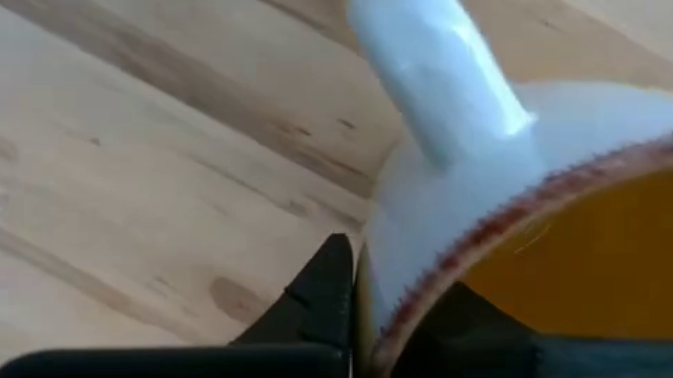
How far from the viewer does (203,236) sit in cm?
17.9

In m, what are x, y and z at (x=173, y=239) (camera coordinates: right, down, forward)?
(-0.065, 0.020, 0.181)

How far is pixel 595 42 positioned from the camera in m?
0.143

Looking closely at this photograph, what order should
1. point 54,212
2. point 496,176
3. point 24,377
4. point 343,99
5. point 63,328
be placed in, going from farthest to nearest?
point 63,328 > point 54,212 > point 343,99 > point 496,176 > point 24,377

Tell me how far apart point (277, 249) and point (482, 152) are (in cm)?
12.2

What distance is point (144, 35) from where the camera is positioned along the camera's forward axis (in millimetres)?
154

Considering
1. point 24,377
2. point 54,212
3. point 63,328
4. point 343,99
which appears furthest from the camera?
point 63,328

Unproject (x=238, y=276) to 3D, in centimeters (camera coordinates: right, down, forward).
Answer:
(-4.0, 3.5, 18.4)

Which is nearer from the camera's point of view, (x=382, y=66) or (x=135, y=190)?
(x=382, y=66)

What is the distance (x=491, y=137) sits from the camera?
0.223 feet

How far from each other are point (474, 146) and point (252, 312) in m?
0.145

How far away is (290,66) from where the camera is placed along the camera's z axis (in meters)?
0.154

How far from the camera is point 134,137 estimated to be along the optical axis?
16.7 cm

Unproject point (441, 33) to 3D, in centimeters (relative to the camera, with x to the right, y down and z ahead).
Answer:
(1.5, -2.3, 6.6)

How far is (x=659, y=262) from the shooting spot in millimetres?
119

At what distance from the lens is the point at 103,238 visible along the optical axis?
0.184 metres

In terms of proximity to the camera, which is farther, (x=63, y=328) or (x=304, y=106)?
(x=63, y=328)

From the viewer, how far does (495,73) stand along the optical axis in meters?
0.068

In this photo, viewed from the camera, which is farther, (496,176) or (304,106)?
(304,106)

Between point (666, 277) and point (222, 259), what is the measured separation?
144 millimetres

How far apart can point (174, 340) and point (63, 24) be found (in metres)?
0.134

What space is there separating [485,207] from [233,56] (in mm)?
118
